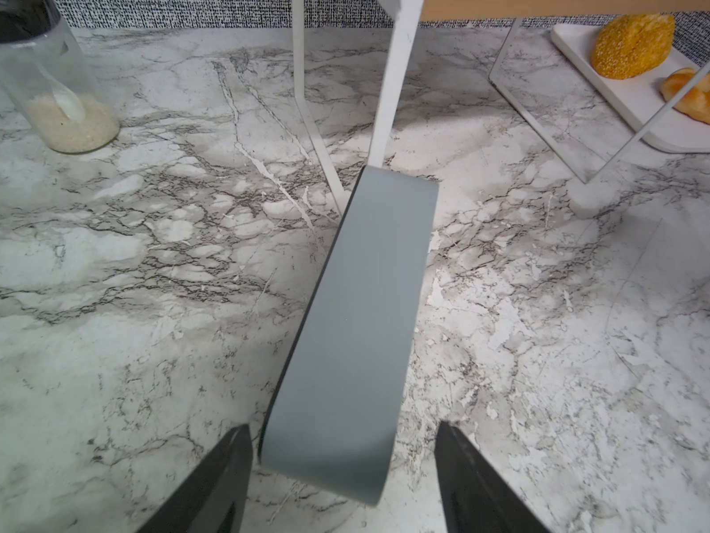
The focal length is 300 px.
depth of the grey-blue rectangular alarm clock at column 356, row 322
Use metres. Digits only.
0.111
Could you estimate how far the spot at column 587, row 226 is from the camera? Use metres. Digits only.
0.309
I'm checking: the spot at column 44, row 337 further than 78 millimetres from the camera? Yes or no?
Yes.
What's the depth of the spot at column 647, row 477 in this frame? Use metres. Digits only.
0.199
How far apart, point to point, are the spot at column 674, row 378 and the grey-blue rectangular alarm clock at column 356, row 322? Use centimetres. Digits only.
28.0
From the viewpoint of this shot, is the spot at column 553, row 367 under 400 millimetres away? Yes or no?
Yes.
